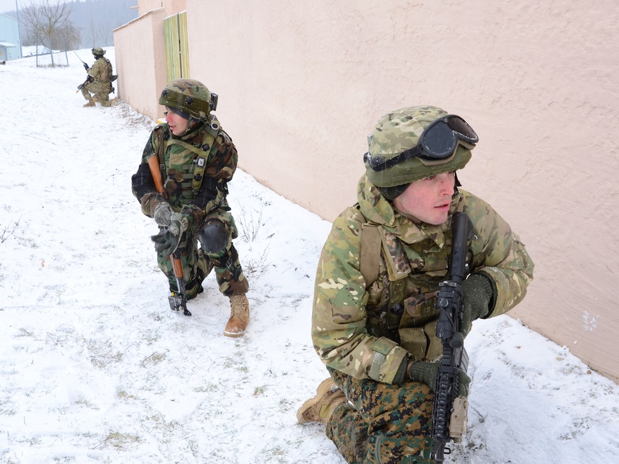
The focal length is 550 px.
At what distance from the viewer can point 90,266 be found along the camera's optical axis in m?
4.76

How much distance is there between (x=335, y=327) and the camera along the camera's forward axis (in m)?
2.03

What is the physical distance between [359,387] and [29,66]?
34432 mm

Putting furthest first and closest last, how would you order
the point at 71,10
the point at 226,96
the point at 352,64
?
the point at 71,10
the point at 226,96
the point at 352,64

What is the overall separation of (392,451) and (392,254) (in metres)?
0.72

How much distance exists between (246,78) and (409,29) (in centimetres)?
373

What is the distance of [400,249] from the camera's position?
2036mm

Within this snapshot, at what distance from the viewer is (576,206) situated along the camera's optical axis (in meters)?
2.51

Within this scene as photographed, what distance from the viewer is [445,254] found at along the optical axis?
83.7 inches

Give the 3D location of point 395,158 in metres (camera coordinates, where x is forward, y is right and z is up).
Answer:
(1.92, 0.30, 0.26)

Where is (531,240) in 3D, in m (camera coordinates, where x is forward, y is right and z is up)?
(2.80, 1.12, -0.04)

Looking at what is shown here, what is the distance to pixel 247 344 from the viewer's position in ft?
12.0

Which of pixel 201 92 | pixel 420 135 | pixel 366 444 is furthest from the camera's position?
pixel 201 92

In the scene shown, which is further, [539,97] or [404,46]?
[404,46]

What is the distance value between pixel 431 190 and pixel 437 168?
0.28ft

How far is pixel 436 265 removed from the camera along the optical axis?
2119 millimetres

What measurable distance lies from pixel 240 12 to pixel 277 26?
52.6 inches

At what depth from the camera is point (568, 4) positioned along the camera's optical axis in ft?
8.03

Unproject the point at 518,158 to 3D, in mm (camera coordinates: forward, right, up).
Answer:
(2822, 1067, 374)

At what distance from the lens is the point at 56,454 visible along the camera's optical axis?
2.51 metres

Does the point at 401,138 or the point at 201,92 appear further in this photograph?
the point at 201,92

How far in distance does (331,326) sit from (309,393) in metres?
1.18

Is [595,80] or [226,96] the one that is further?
[226,96]
